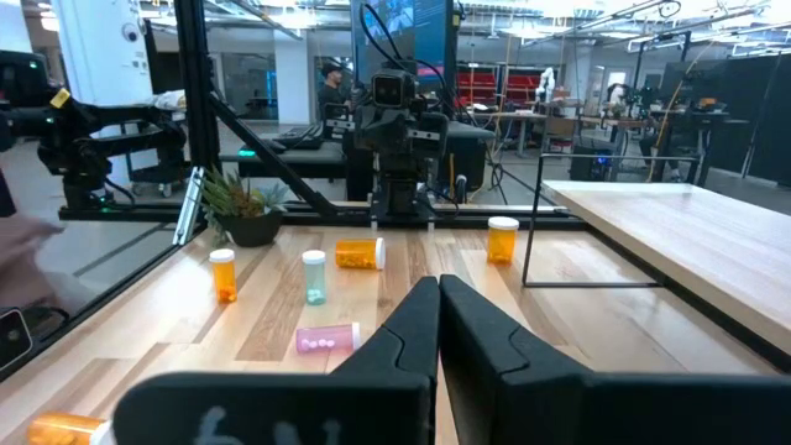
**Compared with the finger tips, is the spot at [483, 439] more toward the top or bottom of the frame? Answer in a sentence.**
The spot at [483, 439] is closer to the bottom edge than the finger tips.

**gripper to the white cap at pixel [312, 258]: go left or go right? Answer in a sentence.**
To reach the white cap at pixel [312, 258], the hand has to go left.

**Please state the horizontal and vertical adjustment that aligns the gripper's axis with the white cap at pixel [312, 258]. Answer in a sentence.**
The sideways and vertical offset from the gripper's axis to the white cap at pixel [312, 258] is 12.4 centimeters left and 16.3 centimeters down.

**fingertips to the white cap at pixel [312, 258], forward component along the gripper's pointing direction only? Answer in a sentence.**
The forward distance from the fingertips along the gripper's axis to the white cap at pixel [312, 258] is 36.2 centimeters.

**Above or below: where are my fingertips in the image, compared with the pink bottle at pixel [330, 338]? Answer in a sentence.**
In the image, the fingertips are above the pink bottle at pixel [330, 338].

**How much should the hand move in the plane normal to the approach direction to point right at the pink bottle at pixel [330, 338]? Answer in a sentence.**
In the gripper frame, pointing the fingers straight at the pink bottle at pixel [330, 338] calls for a shift of 8.7 centimeters left and 20.8 centimeters down.

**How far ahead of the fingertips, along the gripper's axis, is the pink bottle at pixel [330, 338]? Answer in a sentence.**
Along the tool axis, the pink bottle at pixel [330, 338] sits beyond the tool tip by 26.2 centimeters.

